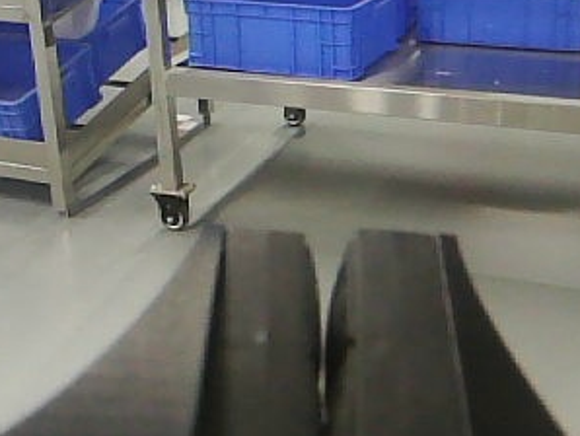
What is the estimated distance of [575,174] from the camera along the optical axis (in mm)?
2339

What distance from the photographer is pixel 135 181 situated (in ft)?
8.165

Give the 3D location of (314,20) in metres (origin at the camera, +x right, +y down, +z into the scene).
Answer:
(0.050, -0.406, 1.944)

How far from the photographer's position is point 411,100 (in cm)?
186.6

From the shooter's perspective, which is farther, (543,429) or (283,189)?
(283,189)

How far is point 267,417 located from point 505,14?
2.038m

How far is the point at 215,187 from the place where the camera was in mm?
2442

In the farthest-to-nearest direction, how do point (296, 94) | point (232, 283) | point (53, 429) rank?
point (296, 94), point (232, 283), point (53, 429)

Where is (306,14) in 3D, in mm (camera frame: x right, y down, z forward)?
(34, -419, 1951)

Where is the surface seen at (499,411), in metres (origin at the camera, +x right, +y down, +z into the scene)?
(0.017, 0.016, 0.082)

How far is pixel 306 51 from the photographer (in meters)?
1.996

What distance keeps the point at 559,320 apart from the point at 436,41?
669mm

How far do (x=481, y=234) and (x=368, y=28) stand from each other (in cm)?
53.7

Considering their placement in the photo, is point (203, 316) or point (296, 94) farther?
point (296, 94)

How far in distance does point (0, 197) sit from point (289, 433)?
2.472 metres

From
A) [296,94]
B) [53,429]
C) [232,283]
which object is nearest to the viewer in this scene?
[53,429]

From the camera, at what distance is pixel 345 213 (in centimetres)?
229.2

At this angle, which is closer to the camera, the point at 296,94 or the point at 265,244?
the point at 265,244

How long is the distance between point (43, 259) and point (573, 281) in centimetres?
112.1

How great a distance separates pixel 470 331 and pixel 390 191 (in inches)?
89.65

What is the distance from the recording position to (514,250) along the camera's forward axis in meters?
2.063

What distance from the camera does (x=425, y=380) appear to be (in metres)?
0.085

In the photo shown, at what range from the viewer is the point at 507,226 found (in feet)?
7.059
